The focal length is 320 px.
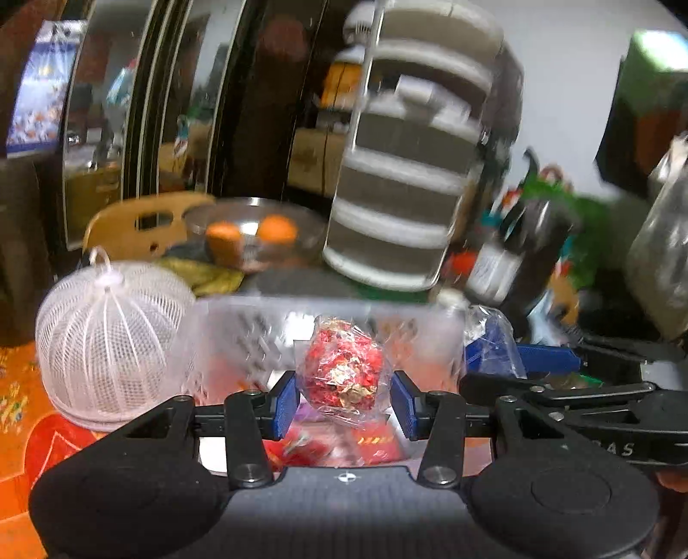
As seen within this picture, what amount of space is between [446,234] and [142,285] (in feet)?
1.60

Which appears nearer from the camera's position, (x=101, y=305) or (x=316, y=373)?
(x=316, y=373)

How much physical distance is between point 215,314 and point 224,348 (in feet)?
0.13

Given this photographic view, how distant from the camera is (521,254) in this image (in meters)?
0.42

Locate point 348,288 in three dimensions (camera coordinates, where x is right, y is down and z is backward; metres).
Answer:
(0.007, -0.023, -0.487)

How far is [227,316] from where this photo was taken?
286mm

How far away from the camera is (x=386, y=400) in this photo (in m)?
0.14

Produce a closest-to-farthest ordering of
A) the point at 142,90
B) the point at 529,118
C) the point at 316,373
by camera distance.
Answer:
1. the point at 316,373
2. the point at 142,90
3. the point at 529,118

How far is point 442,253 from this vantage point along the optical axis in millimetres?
561

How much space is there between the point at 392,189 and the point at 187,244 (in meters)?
0.36

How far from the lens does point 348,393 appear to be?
0.13 m

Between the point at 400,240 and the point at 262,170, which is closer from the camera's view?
the point at 400,240

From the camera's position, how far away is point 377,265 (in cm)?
56.7

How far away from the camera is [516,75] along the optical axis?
75.0 cm

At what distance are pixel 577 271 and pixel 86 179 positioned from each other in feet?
5.67

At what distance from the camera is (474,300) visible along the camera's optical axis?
43.7cm

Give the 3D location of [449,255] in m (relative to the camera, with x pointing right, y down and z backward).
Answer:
(0.211, -0.097, -0.612)
